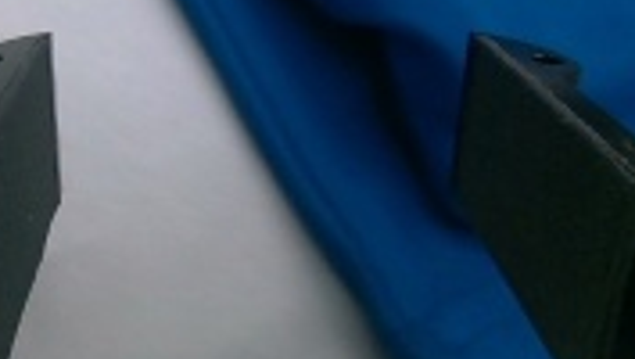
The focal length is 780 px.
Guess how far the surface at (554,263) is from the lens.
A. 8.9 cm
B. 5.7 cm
A.
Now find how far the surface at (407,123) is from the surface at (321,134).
1.7 cm
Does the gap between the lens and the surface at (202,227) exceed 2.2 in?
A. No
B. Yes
B.
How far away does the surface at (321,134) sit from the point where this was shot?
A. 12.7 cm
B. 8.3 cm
A.
